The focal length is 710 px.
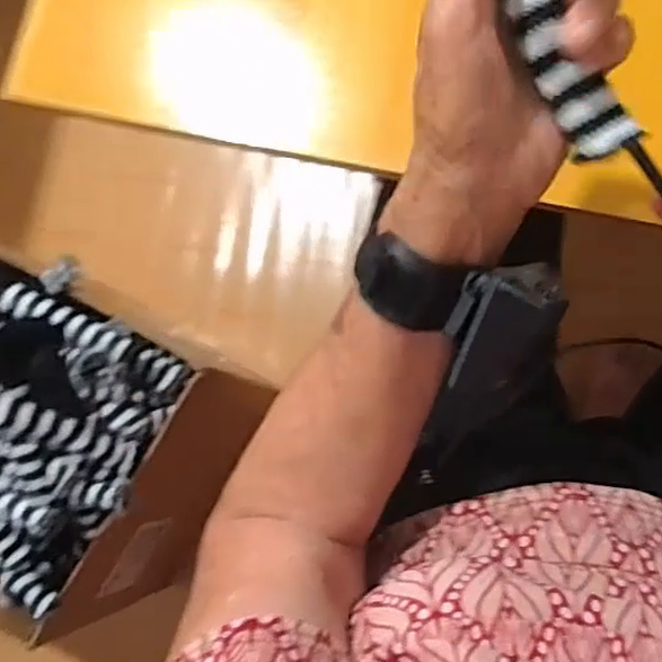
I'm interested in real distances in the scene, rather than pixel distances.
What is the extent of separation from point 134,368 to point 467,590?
493 mm

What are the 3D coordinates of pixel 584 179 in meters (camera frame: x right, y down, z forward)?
(0.152, -0.089, 0.400)

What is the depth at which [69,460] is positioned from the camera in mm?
683

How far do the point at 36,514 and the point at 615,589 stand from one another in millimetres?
504

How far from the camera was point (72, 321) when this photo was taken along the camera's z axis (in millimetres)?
710

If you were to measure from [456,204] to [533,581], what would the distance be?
0.174 meters

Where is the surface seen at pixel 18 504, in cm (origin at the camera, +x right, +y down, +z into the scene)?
(-24.4, 14.5, 66.2)

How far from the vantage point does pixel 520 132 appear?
0.906 ft

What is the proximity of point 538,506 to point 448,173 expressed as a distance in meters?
0.192

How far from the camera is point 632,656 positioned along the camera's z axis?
10.76 inches

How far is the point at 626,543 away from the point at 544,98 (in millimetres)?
220

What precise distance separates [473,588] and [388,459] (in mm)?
76

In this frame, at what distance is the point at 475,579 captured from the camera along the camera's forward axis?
314 mm

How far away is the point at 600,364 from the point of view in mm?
843

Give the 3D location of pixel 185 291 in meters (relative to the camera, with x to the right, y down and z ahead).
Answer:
(-0.171, -0.050, 0.985)

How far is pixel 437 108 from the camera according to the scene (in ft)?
0.879

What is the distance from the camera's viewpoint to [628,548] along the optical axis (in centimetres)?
33.3

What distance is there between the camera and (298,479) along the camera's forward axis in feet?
1.152
